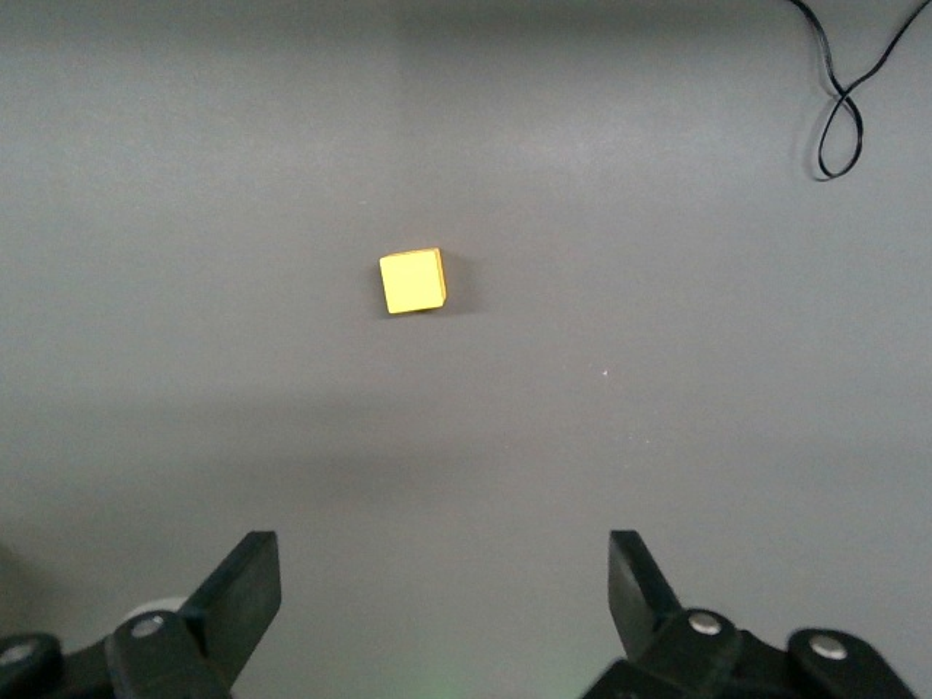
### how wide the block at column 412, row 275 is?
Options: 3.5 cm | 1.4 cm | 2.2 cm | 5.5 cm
5.5 cm

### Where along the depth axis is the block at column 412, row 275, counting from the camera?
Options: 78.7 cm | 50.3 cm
50.3 cm

